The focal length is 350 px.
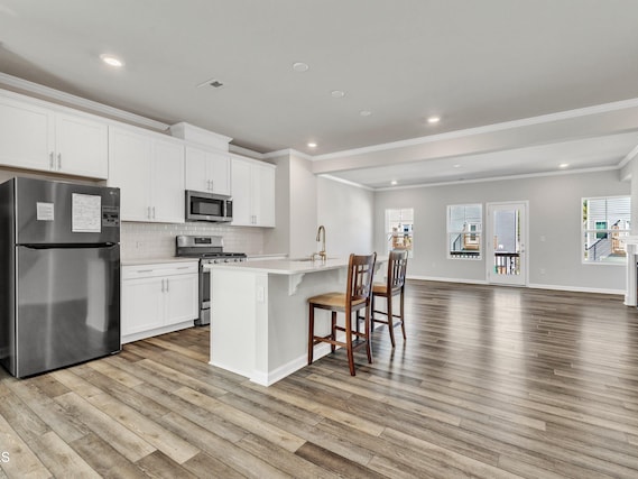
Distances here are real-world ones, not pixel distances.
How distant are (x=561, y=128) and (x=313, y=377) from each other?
3.98 m

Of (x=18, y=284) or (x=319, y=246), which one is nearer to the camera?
(x=18, y=284)

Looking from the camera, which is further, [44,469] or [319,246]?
[319,246]

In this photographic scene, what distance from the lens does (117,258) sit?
3441 mm

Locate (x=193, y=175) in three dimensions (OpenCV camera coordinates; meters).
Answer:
(-1.68, -0.86, 4.71)

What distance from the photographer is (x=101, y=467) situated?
178cm

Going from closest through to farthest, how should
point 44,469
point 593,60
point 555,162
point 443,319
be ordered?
point 44,469 < point 593,60 < point 443,319 < point 555,162

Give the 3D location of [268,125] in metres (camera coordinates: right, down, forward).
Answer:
(-0.66, -1.52, 4.63)

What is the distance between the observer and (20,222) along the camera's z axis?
9.43 feet

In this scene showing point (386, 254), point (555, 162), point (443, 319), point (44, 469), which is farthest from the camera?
point (386, 254)

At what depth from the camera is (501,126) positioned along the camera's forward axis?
4.35 meters

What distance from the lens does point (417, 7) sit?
2239 millimetres

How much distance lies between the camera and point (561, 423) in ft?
6.93

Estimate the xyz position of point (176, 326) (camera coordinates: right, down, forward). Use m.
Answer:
(-1.75, 1.08, 4.34)

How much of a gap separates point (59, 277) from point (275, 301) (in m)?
1.89

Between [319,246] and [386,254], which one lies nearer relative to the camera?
[319,246]

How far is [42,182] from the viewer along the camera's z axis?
9.74 feet

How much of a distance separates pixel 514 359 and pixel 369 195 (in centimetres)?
719

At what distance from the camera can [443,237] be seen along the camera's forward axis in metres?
8.99

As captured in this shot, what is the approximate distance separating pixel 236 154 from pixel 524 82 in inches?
158

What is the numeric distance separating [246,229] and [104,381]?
341 centimetres

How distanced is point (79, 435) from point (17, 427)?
43 centimetres

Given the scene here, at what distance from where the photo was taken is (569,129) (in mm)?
3949
